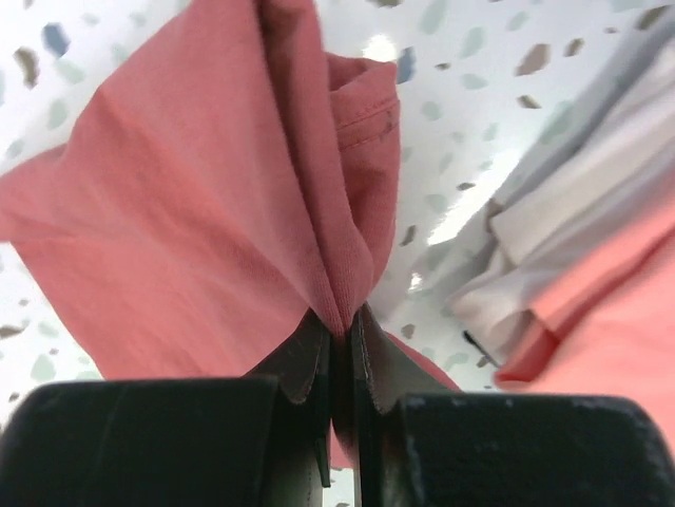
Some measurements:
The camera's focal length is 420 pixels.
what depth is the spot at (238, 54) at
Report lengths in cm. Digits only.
15.3

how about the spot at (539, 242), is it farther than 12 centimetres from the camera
yes

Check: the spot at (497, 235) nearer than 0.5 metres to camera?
yes

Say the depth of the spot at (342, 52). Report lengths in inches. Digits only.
9.0

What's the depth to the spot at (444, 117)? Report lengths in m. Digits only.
0.239

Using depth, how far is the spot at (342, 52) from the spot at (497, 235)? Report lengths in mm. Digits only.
135

